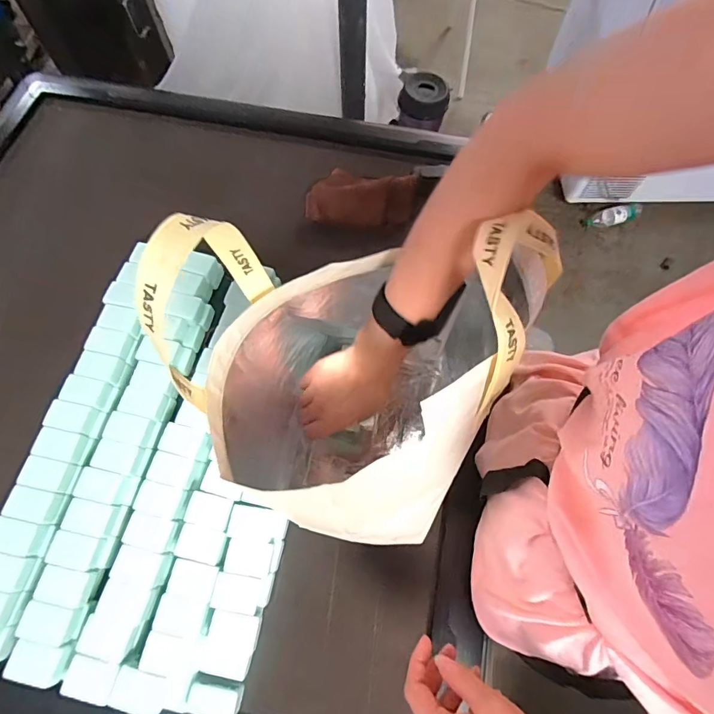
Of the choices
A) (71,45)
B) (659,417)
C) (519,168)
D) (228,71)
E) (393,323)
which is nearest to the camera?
(659,417)

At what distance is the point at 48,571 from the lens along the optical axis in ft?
1.558

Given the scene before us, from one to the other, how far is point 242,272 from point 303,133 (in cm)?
56.5

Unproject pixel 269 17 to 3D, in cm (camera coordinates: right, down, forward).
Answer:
(-25.4, -98.1, 126.1)

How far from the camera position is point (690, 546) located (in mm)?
183

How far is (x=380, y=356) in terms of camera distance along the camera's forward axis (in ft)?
1.368

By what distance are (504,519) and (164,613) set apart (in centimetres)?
36.6

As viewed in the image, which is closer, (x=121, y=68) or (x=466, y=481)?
(x=466, y=481)

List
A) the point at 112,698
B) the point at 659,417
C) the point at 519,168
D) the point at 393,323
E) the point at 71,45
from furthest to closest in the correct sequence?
the point at 71,45, the point at 112,698, the point at 393,323, the point at 519,168, the point at 659,417

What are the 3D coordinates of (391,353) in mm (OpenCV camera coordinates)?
(33, -4, 412)

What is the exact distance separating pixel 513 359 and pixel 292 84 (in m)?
1.493

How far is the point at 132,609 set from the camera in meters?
0.465

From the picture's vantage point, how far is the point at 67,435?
1.769ft

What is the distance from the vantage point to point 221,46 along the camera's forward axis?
129.1 cm

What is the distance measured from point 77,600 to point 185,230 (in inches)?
17.34

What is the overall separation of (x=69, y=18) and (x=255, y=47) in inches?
26.19

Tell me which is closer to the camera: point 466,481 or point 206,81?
point 466,481

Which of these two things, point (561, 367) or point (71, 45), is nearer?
point (561, 367)

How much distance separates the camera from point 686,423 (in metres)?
0.186

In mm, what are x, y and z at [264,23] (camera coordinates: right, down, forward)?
(-270, -973, 1270)

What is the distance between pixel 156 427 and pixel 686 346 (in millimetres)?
554

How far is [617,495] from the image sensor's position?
234 mm

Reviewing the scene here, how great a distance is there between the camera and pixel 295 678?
473mm
